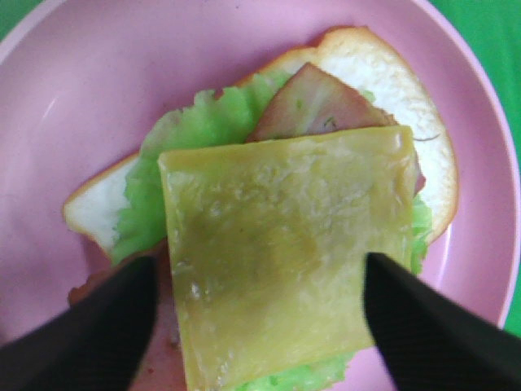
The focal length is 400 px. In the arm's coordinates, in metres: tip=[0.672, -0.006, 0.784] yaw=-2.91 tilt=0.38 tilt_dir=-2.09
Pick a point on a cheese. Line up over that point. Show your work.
Cheese: pixel (285, 253)
Going straight down, the gripper lands at: (251, 274)
Gap right in the image: about 0.011 m
Gap up in the image: about 0.006 m
Image right, in the arm's axes = (cos(yaw), sin(yaw)) = (cos(-2.91), sin(-2.91)) = (-0.973, -0.230)
Image up, in the arm's axes = (-sin(yaw), cos(yaw)) = (0.230, -0.973)
Move = gap right * image right + gap up * image up = 0.011 * (-0.973, -0.230) + 0.006 * (0.230, -0.973) = (-0.009, -0.008) m
Goal = tip + move = (0.672, -0.006) + (-0.009, -0.008) = (0.663, -0.014) m
Distance to move = sqrt((-0.009)^2 + (-0.008)^2) = 0.012 m
Lined up before moving (within 0.02 m)? 0.012 < 0.02, so yes
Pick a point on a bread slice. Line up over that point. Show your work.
Bread slice: pixel (366, 66)
Going straight down, the gripper lands at: (251, 274)
Gap right in the image: about 0.047 m
Gap up in the image: about 0.071 m
Image right, in the arm's axes = (cos(yaw), sin(yaw)) = (cos(-2.91), sin(-2.91)) = (-0.973, -0.230)
Image up, in the arm's axes = (-sin(yaw), cos(yaw)) = (0.230, -0.973)
Move = gap right * image right + gap up * image up = 0.047 * (-0.973, -0.230) + 0.071 * (0.230, -0.973) = (-0.029, -0.080) m
Goal = tip + move = (0.672, -0.006) + (-0.029, -0.080) = (0.643, -0.086) m
Distance to move = sqrt((-0.029)^2 + (-0.080)^2) = 0.085 m
Lined up before moving (within 0.02 m)? 0.085 >= 0.02, so no
